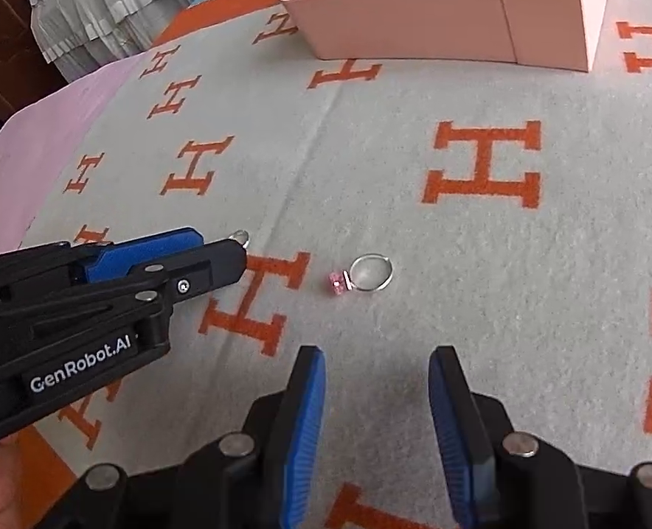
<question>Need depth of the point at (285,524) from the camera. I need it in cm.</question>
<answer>Relative to the camera, the point at (285,524) sits at a depth of 6.9cm.</answer>
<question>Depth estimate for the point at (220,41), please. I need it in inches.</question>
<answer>From the viewpoint of this photo, the point at (220,41) is 14.1in away.</answer>
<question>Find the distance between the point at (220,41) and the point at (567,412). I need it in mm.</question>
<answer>The estimated distance from the point at (567,412) to the point at (220,41) is 382mm.</answer>
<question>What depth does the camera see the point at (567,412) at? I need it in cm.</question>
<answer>The point at (567,412) lies at roughly 10.8cm from the camera.</answer>
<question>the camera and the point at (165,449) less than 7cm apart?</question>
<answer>No</answer>
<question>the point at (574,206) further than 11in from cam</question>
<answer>No</answer>
